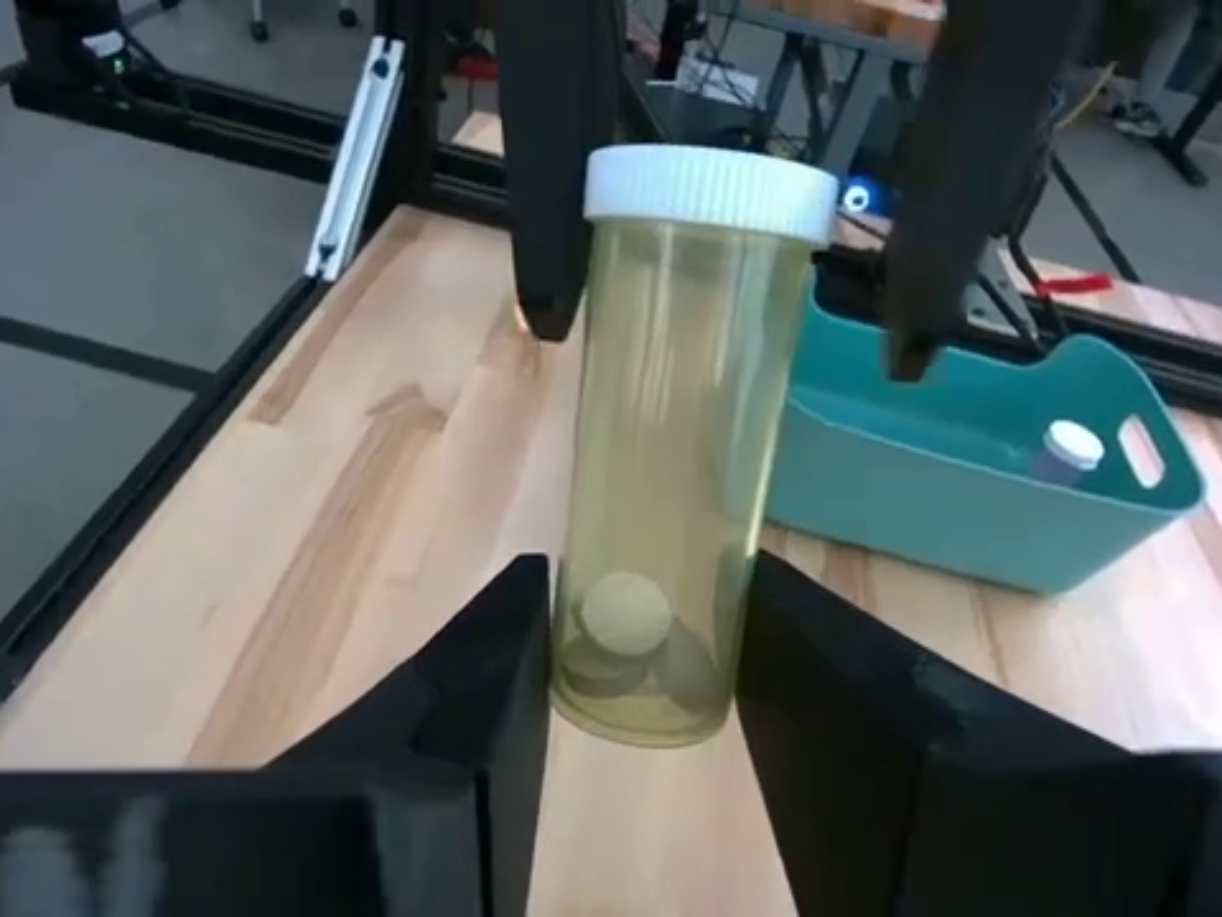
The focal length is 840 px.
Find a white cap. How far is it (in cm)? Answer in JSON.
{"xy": [701, 187], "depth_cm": 7.9}
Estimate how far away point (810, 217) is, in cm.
8.2
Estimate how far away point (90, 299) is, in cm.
174.1
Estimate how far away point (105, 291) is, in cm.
177.1
